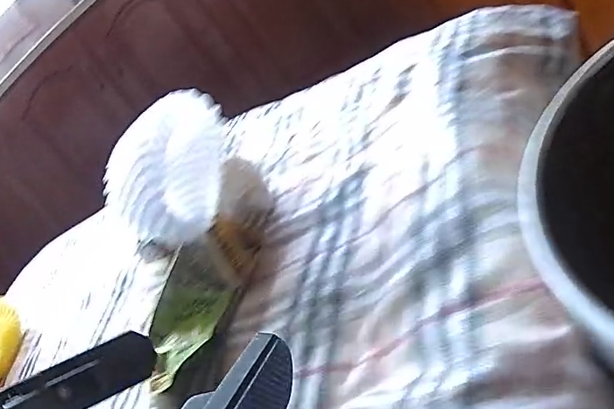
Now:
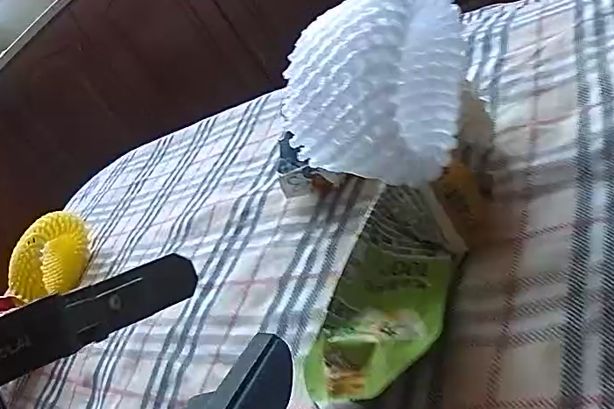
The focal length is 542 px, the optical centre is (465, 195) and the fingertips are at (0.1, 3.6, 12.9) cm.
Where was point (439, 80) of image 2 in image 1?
[198, 167]
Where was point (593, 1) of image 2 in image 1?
[362, 72]
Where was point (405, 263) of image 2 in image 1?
[202, 298]
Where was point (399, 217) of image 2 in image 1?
[196, 267]
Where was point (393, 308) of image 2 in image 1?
[187, 329]
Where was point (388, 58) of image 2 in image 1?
[156, 158]
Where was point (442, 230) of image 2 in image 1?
[223, 273]
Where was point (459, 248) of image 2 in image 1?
[237, 284]
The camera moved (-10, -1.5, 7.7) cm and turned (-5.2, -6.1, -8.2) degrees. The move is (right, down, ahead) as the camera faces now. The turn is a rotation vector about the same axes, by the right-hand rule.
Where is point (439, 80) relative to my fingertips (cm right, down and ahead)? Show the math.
Match in image 1: (198, 167)
Lens distortion: too large to triangulate
Depth by eye ≈ 20.3 cm
Right of the camera = (x - centre x) × depth / focal length = (439 - 465) × 20.3 / 542 = -1.0 cm
Down from the camera = (y - centre y) × depth / focal length = (80 - 195) × 20.3 / 542 = -4.3 cm
Offset = (right, down, depth) - fingertips = (-1.0, -4.3, 20.3) - (0.1, 3.6, 12.9) = (-1.1, -7.9, 7.4) cm
Would the fingertips close on that exact spot? no
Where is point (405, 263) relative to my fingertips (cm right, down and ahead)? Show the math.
Match in image 1: (202, 298)
Lens distortion: too large to triangulate
Depth by eye ≈ 22.1 cm
Right of the camera = (x - centre x) × depth / focal length = (405 - 465) × 22.1 / 542 = -2.4 cm
Down from the camera = (y - centre y) × depth / focal length = (263 - 195) × 22.1 / 542 = 2.8 cm
Offset = (right, down, depth) - fingertips = (-2.4, 2.8, 22.1) - (0.1, 3.6, 12.9) = (-2.5, -0.8, 9.2) cm
Would the fingertips close on that exact spot? no
